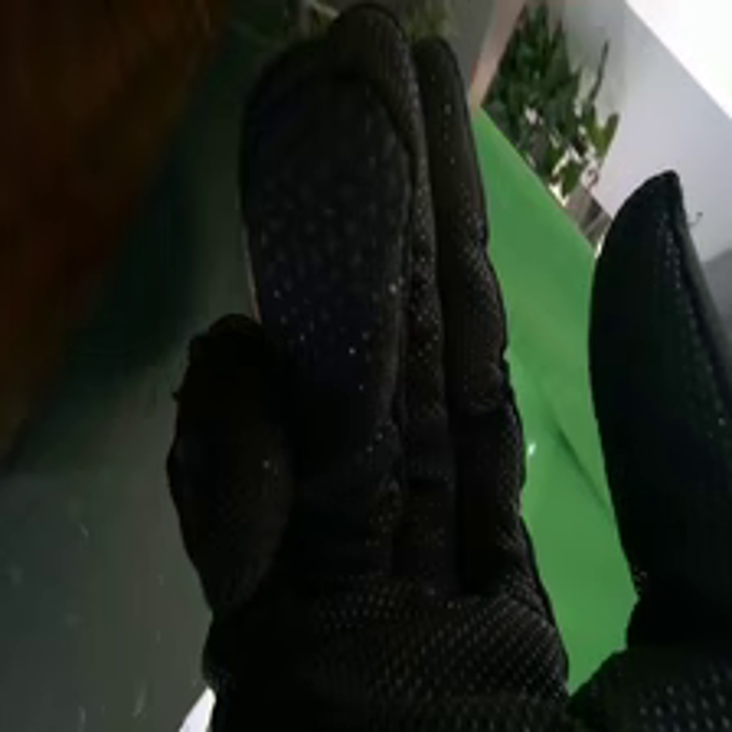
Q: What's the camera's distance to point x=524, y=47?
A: 2.49 metres.
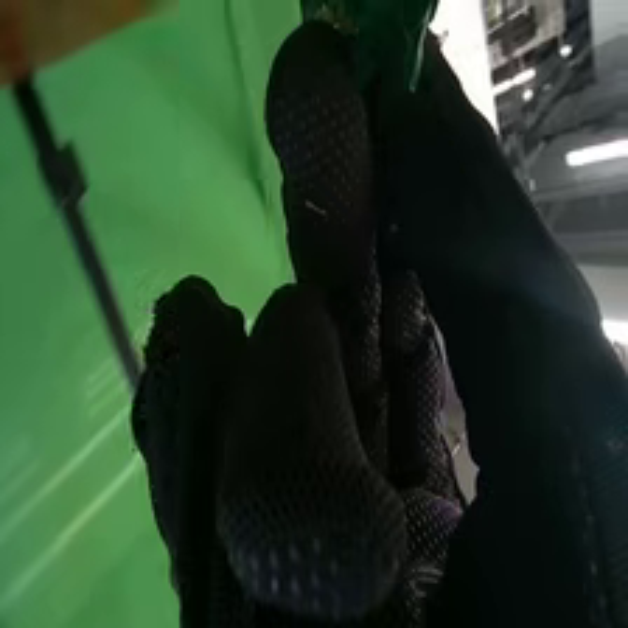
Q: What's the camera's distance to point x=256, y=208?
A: 1.25 metres.
